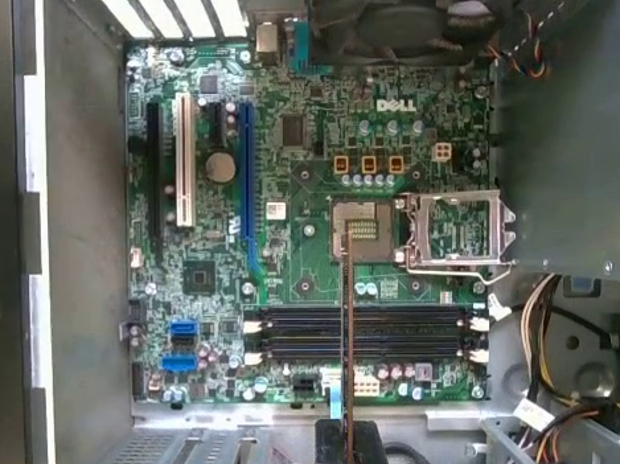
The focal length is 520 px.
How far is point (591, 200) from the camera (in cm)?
24.0
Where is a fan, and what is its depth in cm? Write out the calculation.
Pixel: (398, 8)
Endpoints: (311, 8), (513, 8)
Size in pixels = 513 − 311 = 202 px
True size ≈ 8.9 cm
Distance from the camera = focal length × true size / size in pixels = 520 × 8.9 / 202 = 22.9 cm
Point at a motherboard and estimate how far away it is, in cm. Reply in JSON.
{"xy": [263, 157], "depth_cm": 35.2}
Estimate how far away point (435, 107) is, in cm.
35.0
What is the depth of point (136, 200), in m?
0.35
